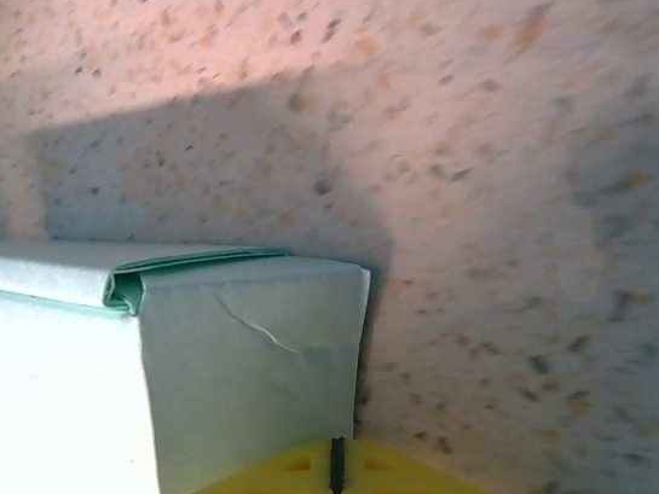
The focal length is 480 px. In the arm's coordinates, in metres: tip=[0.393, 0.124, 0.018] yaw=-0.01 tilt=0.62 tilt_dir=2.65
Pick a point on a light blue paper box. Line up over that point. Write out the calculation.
Light blue paper box: pixel (117, 376)
Going straight down, the gripper lands at: (361, 445)
Gap right in the picture ~ -0.024 m
Gap up in the picture ~ 0.023 m
Picture right, in the arm's axes = (cos(yaw), sin(yaw)) = (cos(-0.01), sin(-0.01)) = (1.000, -0.010)
Picture up, in the arm's axes = (-sin(yaw), cos(yaw)) = (0.010, 1.000)
Move = gap right * picture right + gap up * picture up = -0.024 * (1.000, -0.010) + 0.023 * (0.010, 1.000) = (-0.024, 0.023) m
New position = tip + move = (0.393, 0.124) + (-0.024, 0.023) = (0.369, 0.147) m
Length of the move = sqrt((-0.024)**2 + 0.023**2) = 0.033 m
Lined up before moving (within 0.02 m)? 0.033 >= 0.02, so no
